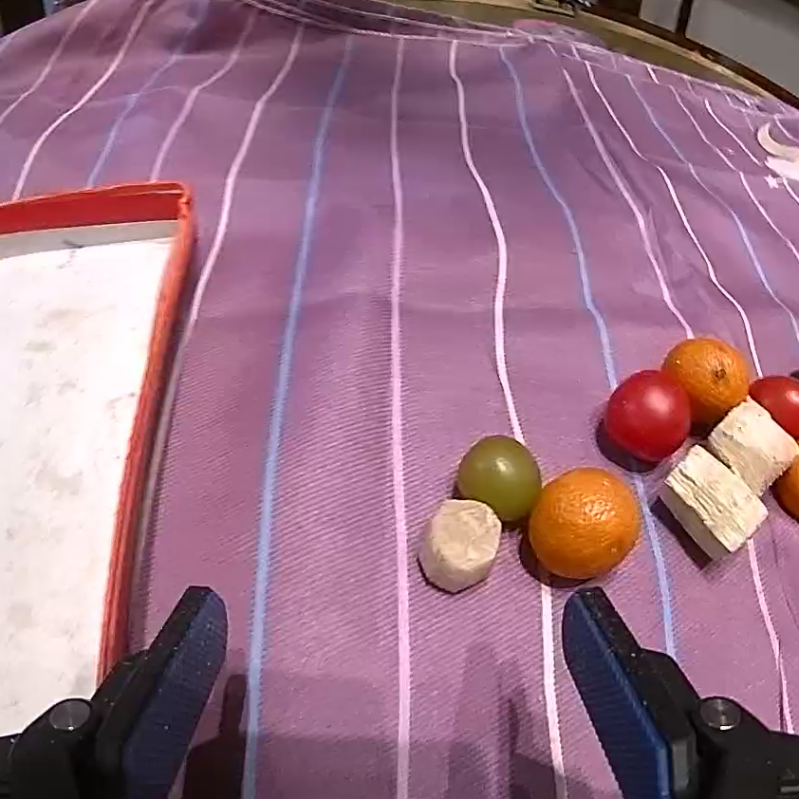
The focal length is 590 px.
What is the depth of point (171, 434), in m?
0.195
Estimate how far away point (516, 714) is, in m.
0.153
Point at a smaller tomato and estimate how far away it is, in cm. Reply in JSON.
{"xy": [785, 399], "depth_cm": 19.3}
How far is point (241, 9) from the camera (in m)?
0.347
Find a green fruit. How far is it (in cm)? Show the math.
Position in the image: (500, 473)
Opposite edges: (485, 503), (521, 444)
Apparent size = √((521 − 485)² + (503 − 444)²) = 69 px
Actual size ≈ 2.1 cm
Depth = focal length × actual size / apparent size = 590 × 2.1 / 69 = 18.0 cm
